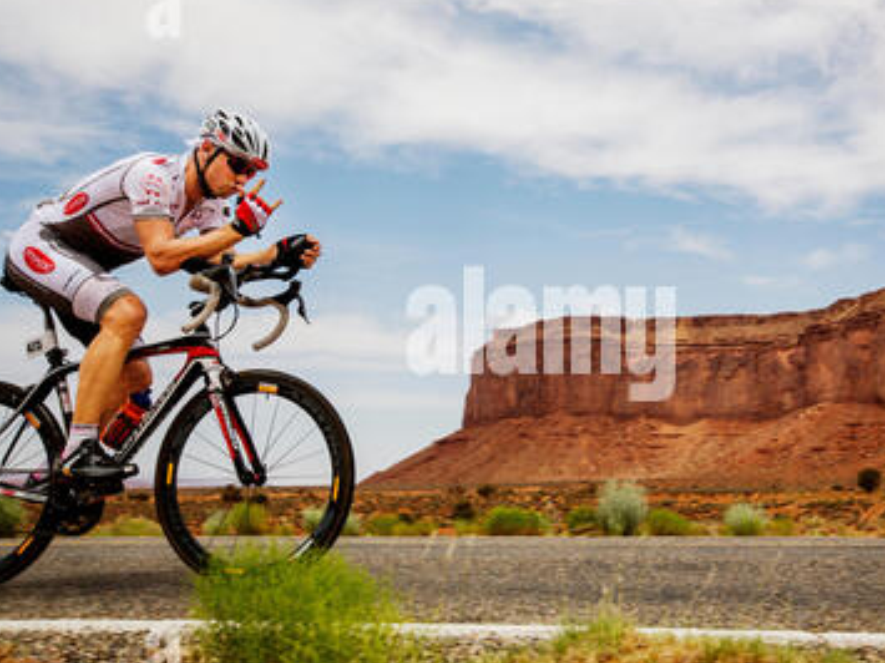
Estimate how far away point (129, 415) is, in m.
4.48
